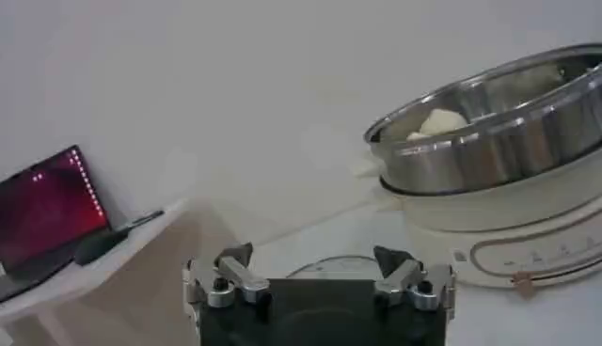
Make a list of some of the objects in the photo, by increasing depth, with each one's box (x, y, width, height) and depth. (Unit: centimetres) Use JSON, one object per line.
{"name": "stainless steel pot", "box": [365, 44, 237, 152], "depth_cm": 28.1}
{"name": "white electric cooker", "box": [356, 44, 246, 250], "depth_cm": 30.9}
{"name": "black computer mouse", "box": [73, 231, 56, 34], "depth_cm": 60.9}
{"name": "laptop", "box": [0, 146, 111, 156], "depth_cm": 84.7}

